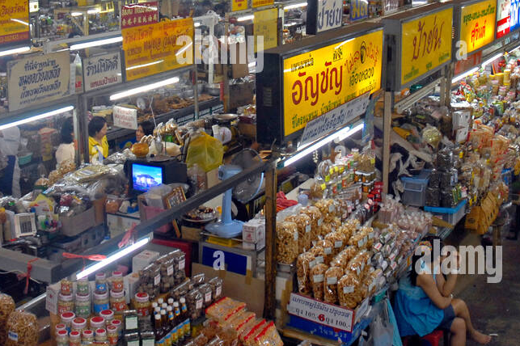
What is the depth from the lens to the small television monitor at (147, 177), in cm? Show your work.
Edges: (131, 177), (163, 177)
True size across the line of sight ≈ 26.5 cm
Apparent size = 163 - 131 = 32 px
Focal length ≈ 770 px
Depth = focal length × true size / apparent size = 770 × 26.5 / 32 = 637.7 cm
